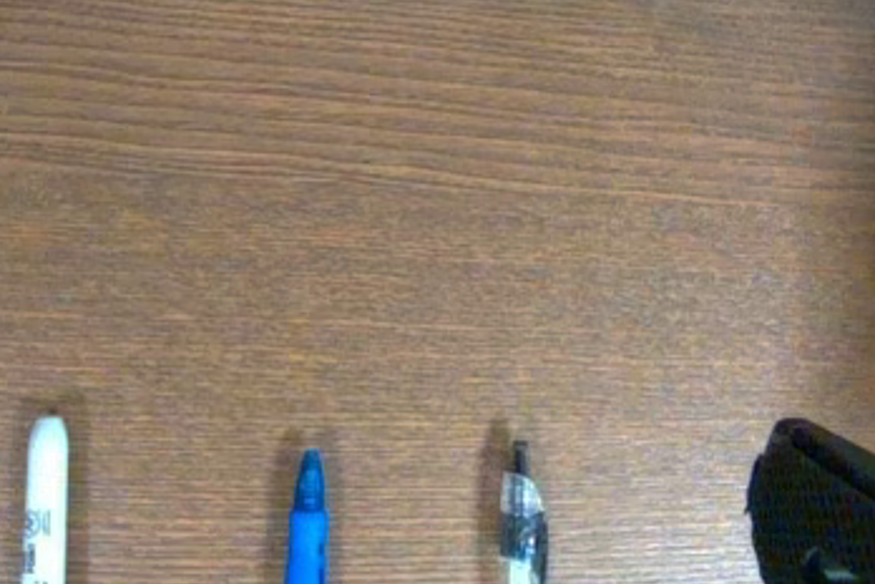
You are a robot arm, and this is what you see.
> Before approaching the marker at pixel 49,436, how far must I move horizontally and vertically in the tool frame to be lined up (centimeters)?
9.2 centimeters left, 9.6 centimeters down.
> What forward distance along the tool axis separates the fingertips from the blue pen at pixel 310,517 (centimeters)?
9.5 centimeters.
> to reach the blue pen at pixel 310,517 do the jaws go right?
No.
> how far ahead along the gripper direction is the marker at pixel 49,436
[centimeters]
10.5 centimeters.
